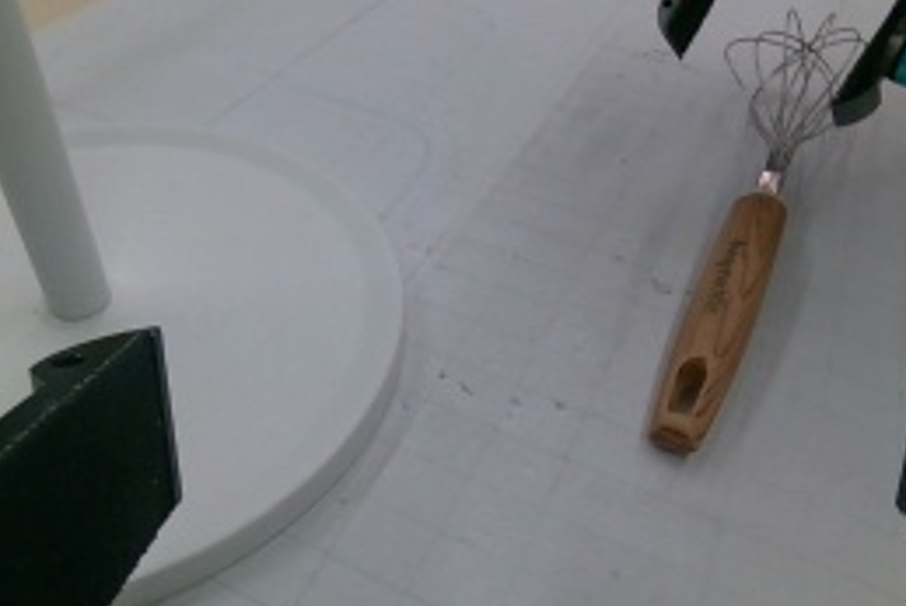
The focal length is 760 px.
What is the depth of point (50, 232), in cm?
21.9
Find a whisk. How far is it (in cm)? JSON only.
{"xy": [788, 64], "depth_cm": 43.6}
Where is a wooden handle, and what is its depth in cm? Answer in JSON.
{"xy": [722, 310], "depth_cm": 25.5}
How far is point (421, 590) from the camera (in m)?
0.199
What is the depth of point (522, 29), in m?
0.440
